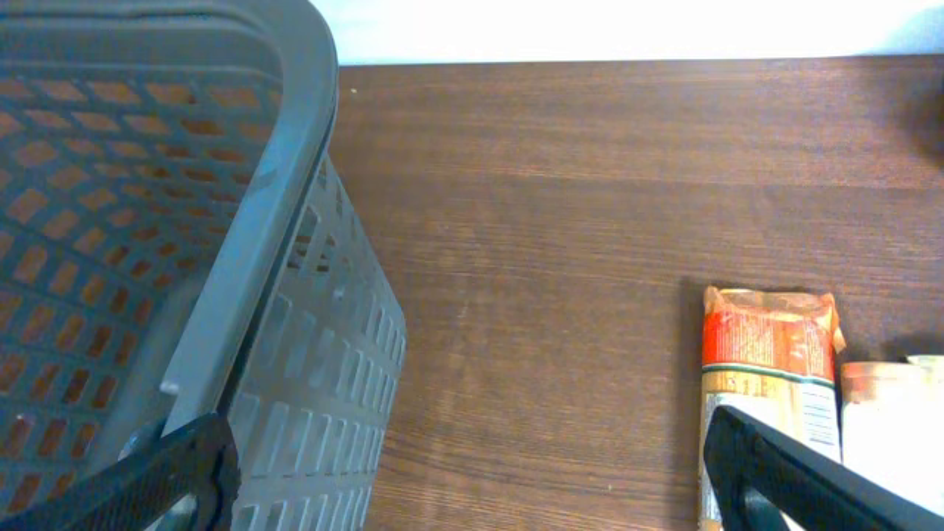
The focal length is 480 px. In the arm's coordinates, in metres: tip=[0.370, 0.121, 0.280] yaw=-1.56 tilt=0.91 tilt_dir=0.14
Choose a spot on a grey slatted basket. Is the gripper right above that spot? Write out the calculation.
Grey slatted basket: pixel (136, 103)
Spot straight below the gripper: (538, 477)
Gap right in the picture: about -0.190 m
Gap up in the picture: about 0.174 m
Picture right, in the arm's axes = (cos(yaw), sin(yaw)) = (cos(-1.56), sin(-1.56)) = (0.011, -1.000)
Picture up, in the arm's axes = (-sin(yaw), cos(yaw)) = (1.000, 0.011)
Move = gap right * picture right + gap up * picture up = -0.190 * (0.011, -1.000) + 0.174 * (1.000, 0.011) = (0.172, 0.192) m
Goal = tip + move = (0.370, 0.121) + (0.172, 0.192) = (0.542, 0.313) m
Length of the move = sqrt(0.172^2 + 0.192^2) = 0.258 m
Lined up (within 0.02 m)? 0.258 >= 0.02, so no
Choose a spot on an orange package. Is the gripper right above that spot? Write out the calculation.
Orange package: pixel (772, 339)
Spot straight below the gripper: (538, 477)
Gap right in the picture: about 0.170 m
Gap up in the picture: about 0.087 m
Picture right, in the arm's axes = (cos(yaw), sin(yaw)) = (cos(-1.56), sin(-1.56)) = (0.011, -1.000)
Picture up, in the arm's axes = (-sin(yaw), cos(yaw)) = (1.000, 0.011)
Move = gap right * picture right + gap up * picture up = 0.170 * (0.011, -1.000) + 0.087 * (1.000, 0.011) = (0.089, -0.169) m
Goal = tip + move = (0.370, 0.121) + (0.089, -0.169) = (0.459, -0.048) m
Length of the move = sqrt(0.089^2 + (-0.169)^2) = 0.191 m
Lined up (within 0.02 m)? 0.191 >= 0.02, so no
